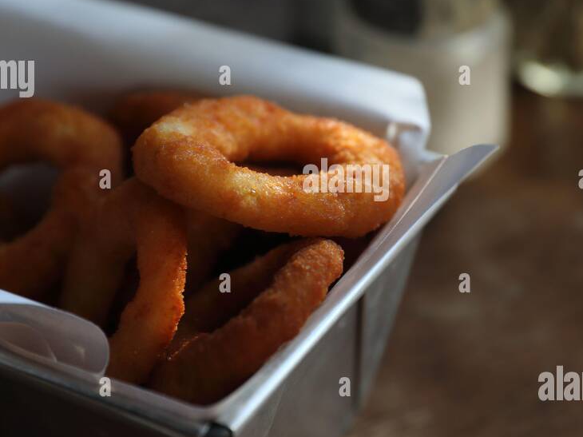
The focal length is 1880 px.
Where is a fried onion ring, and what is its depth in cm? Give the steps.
Pixel: (259, 196)
Endpoints: (136, 143), (402, 192)
Size in pixels = √((402 − 136)² + (192 − 143)²) = 270 px
True size ≈ 7.3 cm
Depth = focal length × true size ÷ size in pixels = 1880 × 7.3 ÷ 270 = 50.8 cm
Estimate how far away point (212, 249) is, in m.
0.525
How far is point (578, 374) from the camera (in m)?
0.592
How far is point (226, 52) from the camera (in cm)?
56.4
